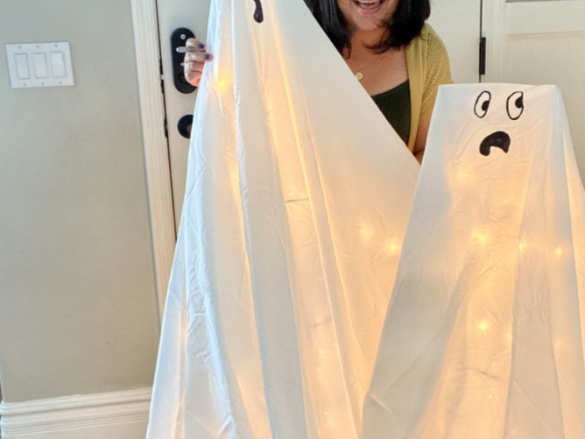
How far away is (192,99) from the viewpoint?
1999 millimetres

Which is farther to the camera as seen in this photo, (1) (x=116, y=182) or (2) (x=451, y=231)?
(1) (x=116, y=182)

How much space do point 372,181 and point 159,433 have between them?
698 mm

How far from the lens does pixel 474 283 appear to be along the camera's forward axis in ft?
4.34

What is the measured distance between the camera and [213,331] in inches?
55.3

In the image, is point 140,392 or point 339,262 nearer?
point 339,262

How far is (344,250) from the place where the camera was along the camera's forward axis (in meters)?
1.52

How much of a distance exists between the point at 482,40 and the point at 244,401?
1.21 m

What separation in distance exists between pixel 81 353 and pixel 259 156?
104 cm

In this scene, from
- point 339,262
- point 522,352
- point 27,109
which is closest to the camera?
point 522,352

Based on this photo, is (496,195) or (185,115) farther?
(185,115)

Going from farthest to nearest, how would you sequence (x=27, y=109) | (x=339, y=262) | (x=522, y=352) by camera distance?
(x=27, y=109)
(x=339, y=262)
(x=522, y=352)

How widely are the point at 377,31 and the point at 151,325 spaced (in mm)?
1036

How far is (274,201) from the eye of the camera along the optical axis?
1367mm

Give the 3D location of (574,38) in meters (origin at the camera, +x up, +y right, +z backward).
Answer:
(0.50, 0.78, -2.05)

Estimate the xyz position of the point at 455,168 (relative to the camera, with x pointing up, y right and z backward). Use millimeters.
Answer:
(91, 294, -1334)

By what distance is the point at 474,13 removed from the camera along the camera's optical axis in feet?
6.64

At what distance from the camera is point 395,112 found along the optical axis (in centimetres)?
172

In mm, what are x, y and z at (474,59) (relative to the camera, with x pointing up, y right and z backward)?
(443, 503, -2054)

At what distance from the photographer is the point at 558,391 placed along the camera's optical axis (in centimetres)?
123

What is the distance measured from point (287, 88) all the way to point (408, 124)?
39 centimetres

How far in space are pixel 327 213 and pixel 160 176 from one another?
2.26 feet

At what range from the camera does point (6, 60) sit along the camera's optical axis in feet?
6.29
